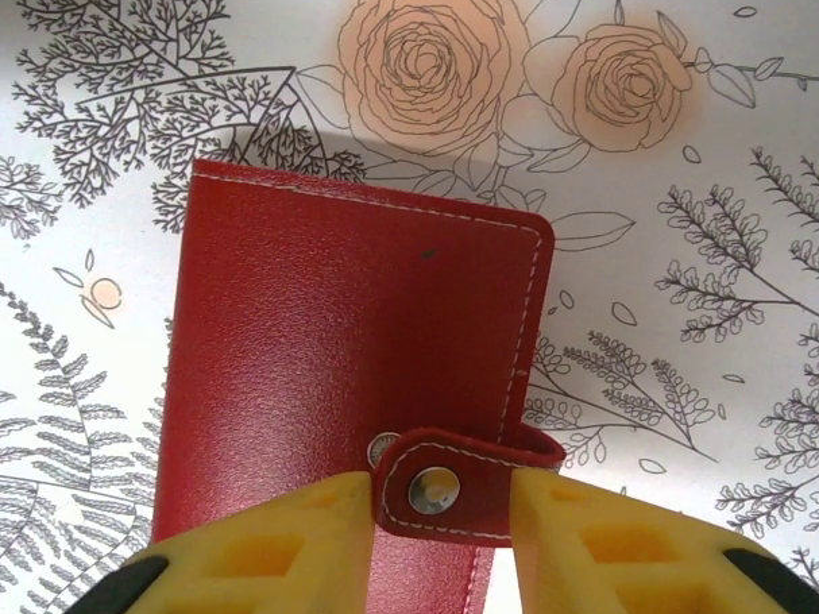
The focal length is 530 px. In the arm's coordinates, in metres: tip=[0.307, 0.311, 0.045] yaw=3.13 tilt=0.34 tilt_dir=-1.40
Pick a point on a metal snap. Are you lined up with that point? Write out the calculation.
Metal snap: at (433, 493)
Where the gripper would land: (442, 494)
Offset right in the image ≈ -0.002 m
Offset up in the image ≈ 0.002 m
Image right, in the arm's axes = (cos(yaw), sin(yaw)) = (cos(3.13), sin(3.13)) = (-1.000, 0.012)
Image up, in the arm's axes = (-sin(yaw), cos(yaw)) = (-0.012, -1.000)
Move = offset right · image right + offset up · image up = -0.002 · (-1.000, 0.012) + 0.002 · (-0.012, -1.000) = (0.002, -0.002) m
Target = tip + move = (0.307, 0.311) + (0.002, -0.002) = (0.309, 0.309) m
Length of the move = √(0.002² + (-0.002)²) = 0.003 m
Lined up (within 0.02 m)? 0.003 < 0.02, so yes
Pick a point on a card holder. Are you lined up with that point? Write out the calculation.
Card holder: at (355, 320)
Where the gripper would land: (442, 494)
Offset right in the image ≈ -0.017 m
Offset up in the image ≈ 0.030 m
Image right, in the arm's axes = (cos(yaw), sin(yaw)) = (cos(3.13), sin(3.13)) = (-1.000, 0.012)
Image up, in the arm's axes = (-sin(yaw), cos(yaw)) = (-0.012, -1.000)
Move = offset right · image right + offset up · image up = -0.017 · (-1.000, 0.012) + 0.030 · (-0.012, -1.000) = (0.017, -0.030) m
Target = tip + move = (0.307, 0.311) + (0.017, -0.030) = (0.324, 0.281) m
Length of the move = √(0.017² + (-0.030)²) = 0.034 m
Lined up (within 0.02 m)? 0.034 ≥ 0.02, so no
